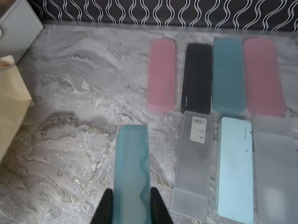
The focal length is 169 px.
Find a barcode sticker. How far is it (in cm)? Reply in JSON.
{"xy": [199, 130], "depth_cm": 40.2}
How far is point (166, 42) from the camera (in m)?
0.541
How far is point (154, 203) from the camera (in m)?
0.079
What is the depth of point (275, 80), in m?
0.450
